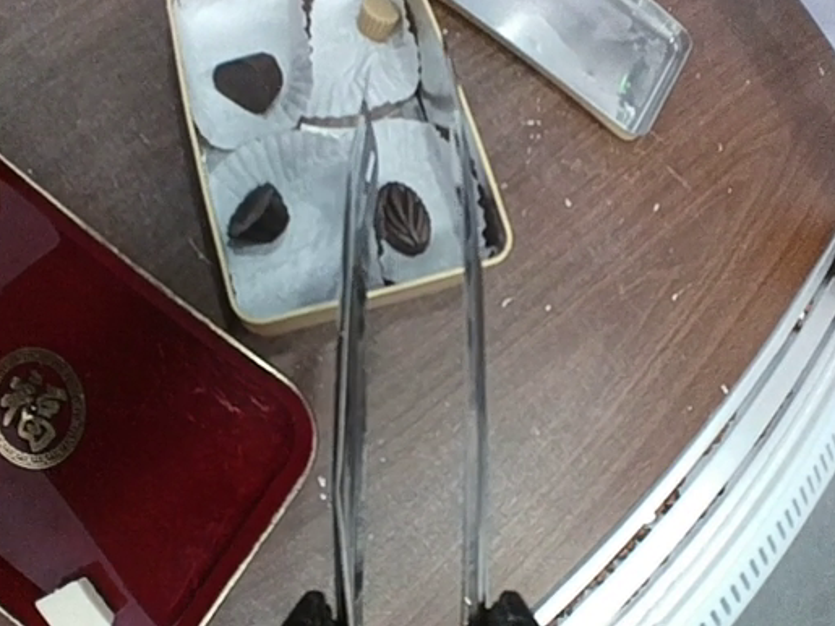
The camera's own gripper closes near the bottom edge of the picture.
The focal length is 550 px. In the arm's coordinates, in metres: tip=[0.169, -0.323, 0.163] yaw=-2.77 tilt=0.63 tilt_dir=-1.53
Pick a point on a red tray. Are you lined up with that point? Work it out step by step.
Red tray: pixel (180, 440)
Going straight down, the gripper lands at: (332, 504)
Gap right in the picture ≈ -0.068 m
Gap up in the picture ≈ 0.027 m
Picture right, in the arm's axes = (cos(yaw), sin(yaw)) = (cos(-2.77), sin(-2.77)) = (-0.932, -0.363)
Picture up, in the arm's axes = (-sin(yaw), cos(yaw)) = (0.363, -0.932)
Move = gap right * picture right + gap up * picture up = -0.068 * (-0.932, -0.363) + 0.027 * (0.363, -0.932) = (0.073, 0.000) m
Goal = tip + move = (0.169, -0.323) + (0.073, 0.000) = (0.242, -0.323) m
Distance to move = sqrt(0.073^2 + 0.000^2) = 0.073 m
Lined up (within 0.02 m)? 0.073 >= 0.02, so no
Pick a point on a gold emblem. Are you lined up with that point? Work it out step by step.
Gold emblem: pixel (31, 403)
Going straight down, the gripper lands at: (332, 504)
Gap right in the picture ≈ -0.141 m
Gap up in the picture ≈ 0.039 m
Picture right, in the arm's axes = (cos(yaw), sin(yaw)) = (cos(-2.77), sin(-2.77)) = (-0.932, -0.363)
Picture up, in the arm's axes = (-sin(yaw), cos(yaw)) = (0.363, -0.932)
Move = gap right * picture right + gap up * picture up = -0.141 * (-0.932, -0.363) + 0.039 * (0.363, -0.932) = (0.146, 0.015) m
Goal = tip + move = (0.169, -0.323) + (0.146, 0.015) = (0.315, -0.308) m
Distance to move = sqrt(0.146^2 + 0.015^2) = 0.147 m
Lined up (within 0.02 m)? 0.147 >= 0.02, so no
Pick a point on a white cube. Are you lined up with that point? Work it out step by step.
White cube: pixel (75, 610)
Going straight down, the gripper lands at: (332, 504)
Gap right in the picture ≈ -0.117 m
Gap up in the picture ≈ -0.052 m
Picture right, in the arm's axes = (cos(yaw), sin(yaw)) = (cos(-2.77), sin(-2.77)) = (-0.932, -0.363)
Picture up, in the arm's axes = (-sin(yaw), cos(yaw)) = (0.363, -0.932)
Move = gap right * picture right + gap up * picture up = -0.117 * (-0.932, -0.363) + (-0.052) * (0.363, -0.932) = (0.090, 0.091) m
Goal = tip + move = (0.169, -0.323) + (0.090, 0.091) = (0.259, -0.232) m
Distance to move = sqrt(0.090^2 + 0.091^2) = 0.128 m
Lined up (within 0.02 m)? 0.128 >= 0.02, so no
